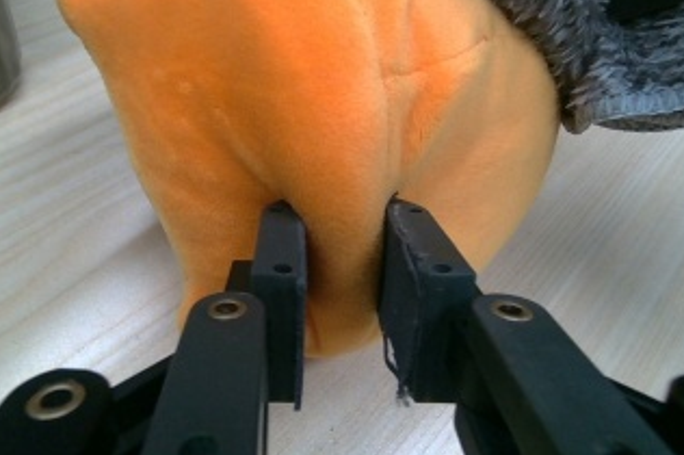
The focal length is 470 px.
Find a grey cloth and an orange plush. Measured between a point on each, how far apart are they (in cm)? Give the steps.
Grey cloth: at (659, 72), depth ≈ 10.7 cm
Orange plush: at (327, 81), depth ≈ 9.7 cm
Gap across the image ≈ 7.7 cm
Depth gap = 10.7 - 9.7 = 1.0 cm
Total distance = √(gap across the image² + depth gap²) = √(7.7² + 1.0²) = 7.8 cm
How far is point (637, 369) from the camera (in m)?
0.17
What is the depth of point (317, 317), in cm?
10.6
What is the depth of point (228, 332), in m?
0.07
